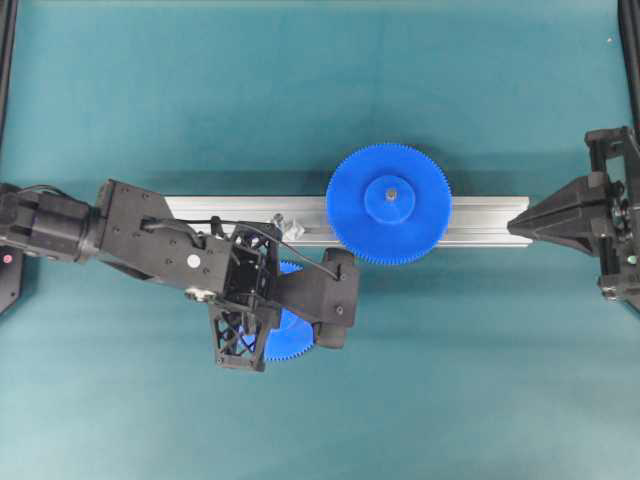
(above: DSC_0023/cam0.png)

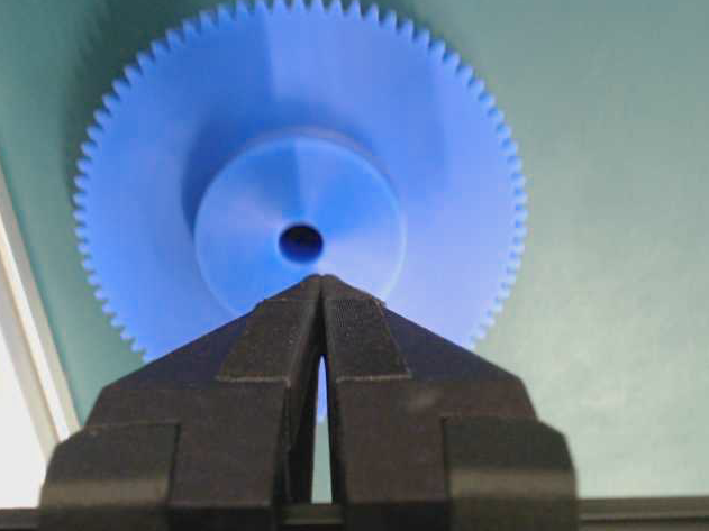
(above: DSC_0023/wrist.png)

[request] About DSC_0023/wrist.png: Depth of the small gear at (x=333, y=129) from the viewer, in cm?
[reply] 19.8 cm
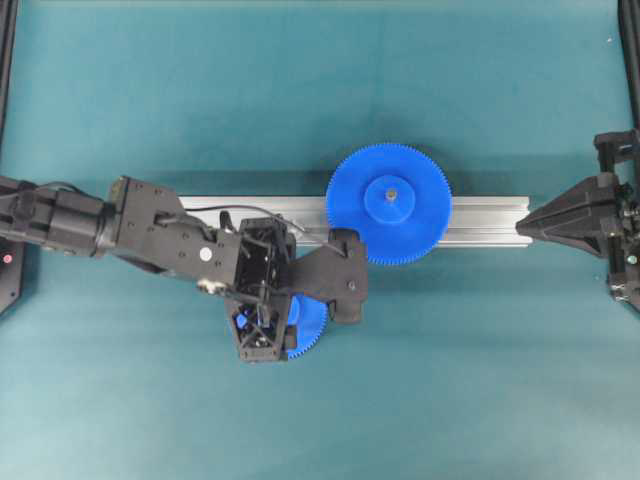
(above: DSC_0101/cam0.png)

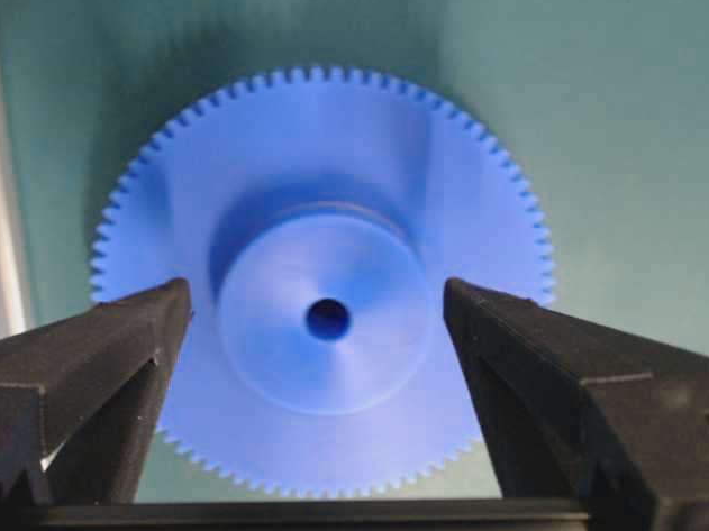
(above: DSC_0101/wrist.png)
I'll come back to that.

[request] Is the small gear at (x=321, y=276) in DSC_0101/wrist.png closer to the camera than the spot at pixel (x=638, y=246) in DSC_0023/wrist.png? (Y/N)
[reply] Y
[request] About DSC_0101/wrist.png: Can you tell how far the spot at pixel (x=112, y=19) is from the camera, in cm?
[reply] 18.3 cm
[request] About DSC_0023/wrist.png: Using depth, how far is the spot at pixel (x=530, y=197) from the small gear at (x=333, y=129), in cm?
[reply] 6.4 cm
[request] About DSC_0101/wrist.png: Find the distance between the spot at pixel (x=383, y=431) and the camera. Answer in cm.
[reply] 22.0 cm
